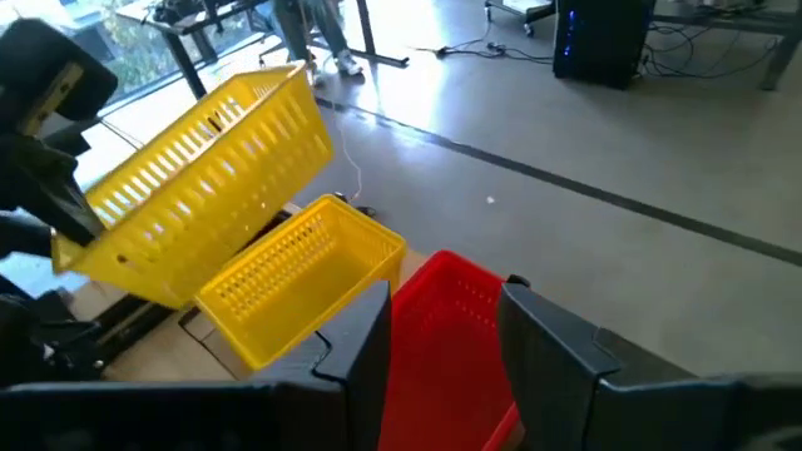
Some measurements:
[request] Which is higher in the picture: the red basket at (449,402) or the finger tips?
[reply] the finger tips
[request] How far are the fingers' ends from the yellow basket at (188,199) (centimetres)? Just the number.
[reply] 22.8
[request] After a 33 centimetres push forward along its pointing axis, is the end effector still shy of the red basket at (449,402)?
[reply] no
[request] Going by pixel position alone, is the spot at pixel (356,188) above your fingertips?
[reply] yes
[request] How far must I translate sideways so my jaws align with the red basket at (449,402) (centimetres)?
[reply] right: 2.1
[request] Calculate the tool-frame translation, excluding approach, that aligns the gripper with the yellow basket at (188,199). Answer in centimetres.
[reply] left: 15.7 and down: 2.2
